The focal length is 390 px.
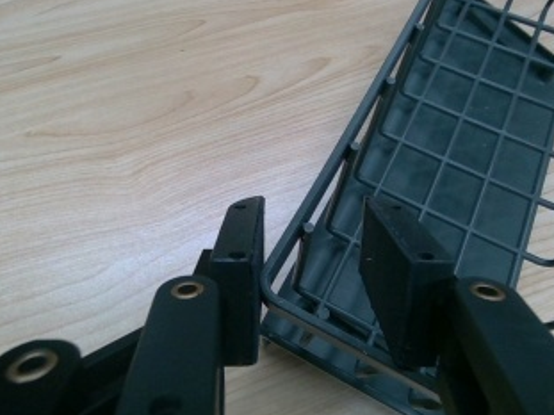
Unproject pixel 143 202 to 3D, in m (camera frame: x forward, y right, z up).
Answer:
(0.206, -0.071, 0.003)

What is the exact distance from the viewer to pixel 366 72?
25.1cm

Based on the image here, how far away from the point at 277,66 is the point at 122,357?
0.723ft

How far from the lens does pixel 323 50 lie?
0.848 feet

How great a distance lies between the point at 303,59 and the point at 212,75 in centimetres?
6.1

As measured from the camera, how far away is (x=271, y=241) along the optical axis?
0.652 feet

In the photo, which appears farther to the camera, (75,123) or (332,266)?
(75,123)

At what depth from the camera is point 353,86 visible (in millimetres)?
246

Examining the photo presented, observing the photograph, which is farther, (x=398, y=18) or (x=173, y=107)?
(x=398, y=18)

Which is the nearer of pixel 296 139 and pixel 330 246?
pixel 330 246

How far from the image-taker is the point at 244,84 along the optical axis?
0.244m

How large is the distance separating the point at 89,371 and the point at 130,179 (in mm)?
164

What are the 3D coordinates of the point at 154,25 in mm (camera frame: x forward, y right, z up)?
(265, -85, 125)

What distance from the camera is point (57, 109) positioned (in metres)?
0.232

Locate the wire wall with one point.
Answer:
(362,134)

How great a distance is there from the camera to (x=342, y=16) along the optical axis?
27.4 centimetres

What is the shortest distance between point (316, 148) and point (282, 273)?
3.03 inches

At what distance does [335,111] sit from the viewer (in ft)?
0.776
